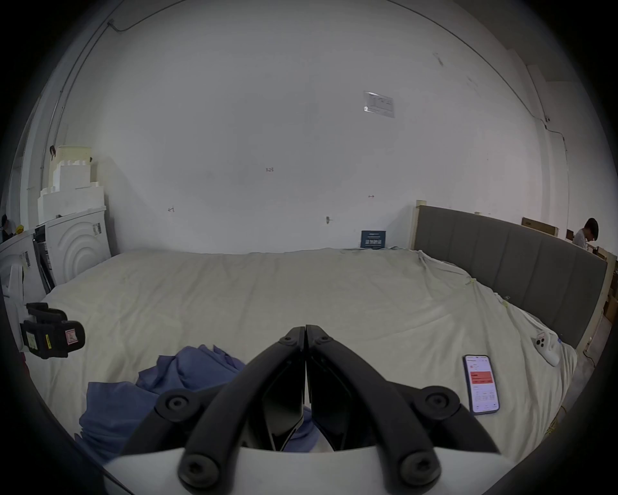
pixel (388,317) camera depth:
448mm
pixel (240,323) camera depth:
416mm
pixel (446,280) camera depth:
612mm
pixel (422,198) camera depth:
1107mm
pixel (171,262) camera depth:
765mm
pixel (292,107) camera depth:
851mm
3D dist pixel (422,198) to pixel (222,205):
1311mm
